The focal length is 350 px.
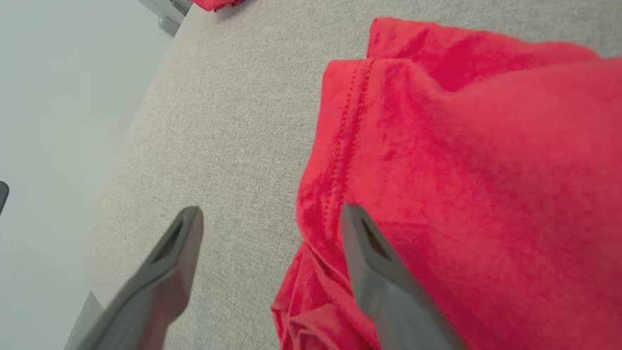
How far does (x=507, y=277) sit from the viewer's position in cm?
9.8

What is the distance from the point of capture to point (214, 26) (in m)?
0.377

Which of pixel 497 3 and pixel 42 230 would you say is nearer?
pixel 497 3

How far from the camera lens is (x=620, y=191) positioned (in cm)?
8.4

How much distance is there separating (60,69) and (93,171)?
27.8 cm

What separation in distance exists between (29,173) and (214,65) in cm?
78.2

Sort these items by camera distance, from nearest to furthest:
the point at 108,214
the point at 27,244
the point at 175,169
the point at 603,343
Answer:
the point at 603,343 → the point at 175,169 → the point at 108,214 → the point at 27,244

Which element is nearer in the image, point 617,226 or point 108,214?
point 617,226

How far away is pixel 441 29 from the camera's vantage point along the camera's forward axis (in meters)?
0.134

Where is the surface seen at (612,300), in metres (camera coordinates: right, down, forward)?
(0.067, 0.028, 0.084)

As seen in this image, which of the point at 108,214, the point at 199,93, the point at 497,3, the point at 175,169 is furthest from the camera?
the point at 108,214

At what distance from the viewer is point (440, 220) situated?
0.111 metres

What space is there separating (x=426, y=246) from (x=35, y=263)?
1.082m

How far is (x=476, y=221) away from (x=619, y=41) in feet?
0.308

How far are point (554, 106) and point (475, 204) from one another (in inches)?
1.23

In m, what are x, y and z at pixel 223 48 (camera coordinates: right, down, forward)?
(-0.086, -0.124, 0.335)

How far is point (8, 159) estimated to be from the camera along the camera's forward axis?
0.753m

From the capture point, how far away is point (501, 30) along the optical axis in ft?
0.546

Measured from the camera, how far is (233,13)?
35.5cm

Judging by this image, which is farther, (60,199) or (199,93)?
(60,199)

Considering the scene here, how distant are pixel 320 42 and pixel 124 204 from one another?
0.255m

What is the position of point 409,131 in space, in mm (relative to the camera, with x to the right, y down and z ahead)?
(32, -14, 122)

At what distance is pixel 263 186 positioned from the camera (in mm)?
218
